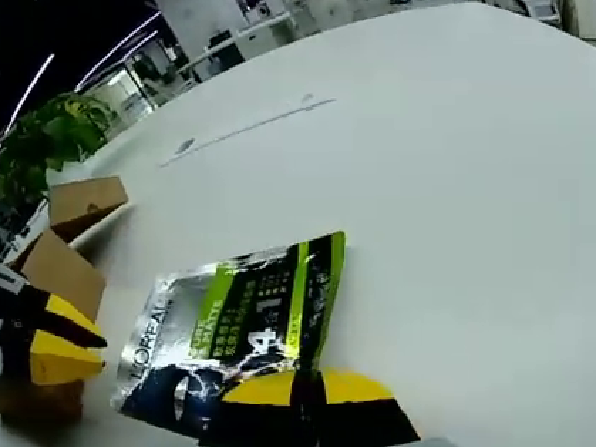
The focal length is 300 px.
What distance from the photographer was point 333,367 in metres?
0.126

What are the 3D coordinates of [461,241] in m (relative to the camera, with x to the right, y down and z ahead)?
(0.087, 0.009, 0.143)

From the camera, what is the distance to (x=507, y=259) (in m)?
0.124

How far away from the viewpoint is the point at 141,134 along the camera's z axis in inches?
30.19

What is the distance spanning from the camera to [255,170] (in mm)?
285

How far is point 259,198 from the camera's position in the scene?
9.69 inches

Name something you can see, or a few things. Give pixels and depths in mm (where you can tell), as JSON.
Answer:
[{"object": "brown cardboard shoe box", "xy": [64, 274], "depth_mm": 216}, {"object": "white round table", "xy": [491, 160], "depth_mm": 172}, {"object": "potted plant", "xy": [50, 138]}]

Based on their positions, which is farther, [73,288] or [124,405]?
[73,288]

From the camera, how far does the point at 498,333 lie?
103mm

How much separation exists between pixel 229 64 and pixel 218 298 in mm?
4627

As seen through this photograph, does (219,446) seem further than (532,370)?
No

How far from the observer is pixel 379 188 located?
0.646ft

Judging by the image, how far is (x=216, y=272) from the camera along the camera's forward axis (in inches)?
7.90

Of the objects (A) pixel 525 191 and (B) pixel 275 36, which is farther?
(B) pixel 275 36

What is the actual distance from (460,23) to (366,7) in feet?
7.407

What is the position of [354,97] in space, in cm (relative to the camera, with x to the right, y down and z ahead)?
(6.4, -14.4, 31.6)

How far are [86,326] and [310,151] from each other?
22.9 cm

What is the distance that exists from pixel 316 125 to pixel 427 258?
7.90 inches
